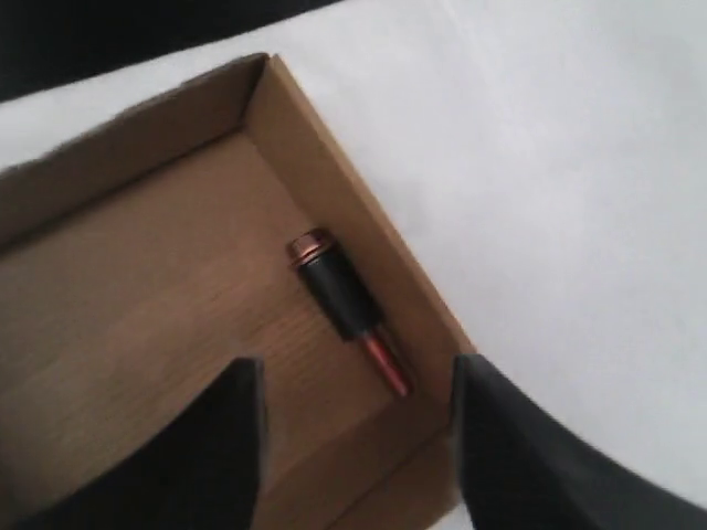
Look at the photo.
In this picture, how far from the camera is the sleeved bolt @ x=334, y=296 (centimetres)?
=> About 20.2 cm from the camera.
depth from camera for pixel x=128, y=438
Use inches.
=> 7.1 in.
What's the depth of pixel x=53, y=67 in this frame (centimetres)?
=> It's about 19.5 cm away.
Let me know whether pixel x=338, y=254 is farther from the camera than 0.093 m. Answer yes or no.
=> Yes
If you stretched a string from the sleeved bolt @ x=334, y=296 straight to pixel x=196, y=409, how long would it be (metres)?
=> Best guess: 0.113 m.
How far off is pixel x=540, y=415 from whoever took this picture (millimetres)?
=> Looks like 88 mm.
